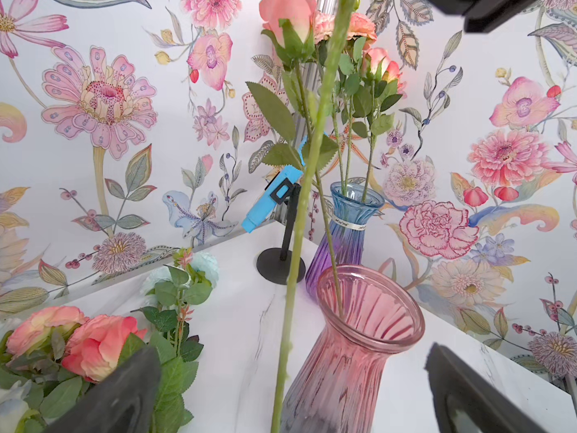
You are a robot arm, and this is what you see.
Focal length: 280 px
farther of the surface at column 183, row 76 and the surface at column 47, row 407 - the surface at column 183, row 76
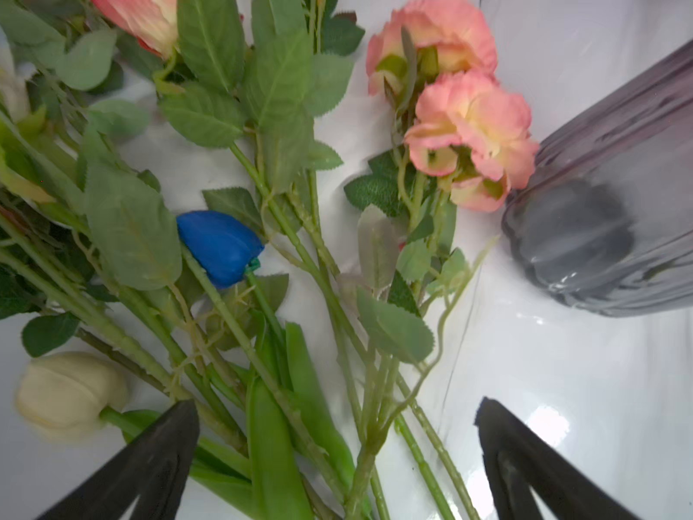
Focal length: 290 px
farther of the surface at column 103, row 494 and the surface at column 653, row 78 - the surface at column 653, row 78
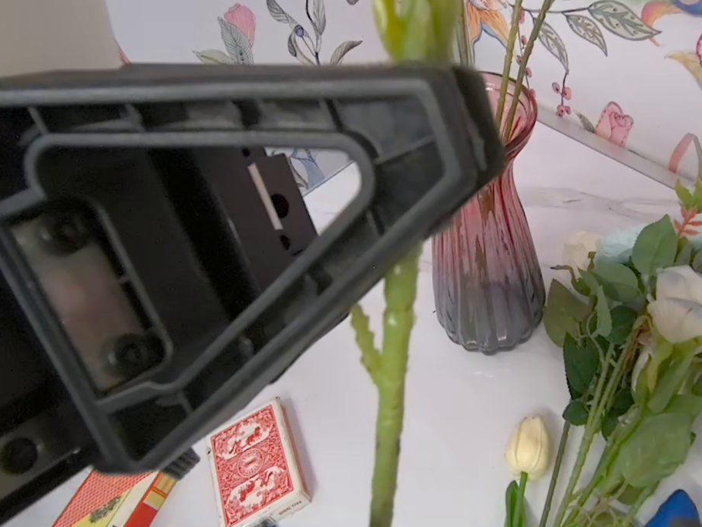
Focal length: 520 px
farther of the surface at column 669, row 478 and the surface at column 16, row 198 - the surface at column 669, row 478
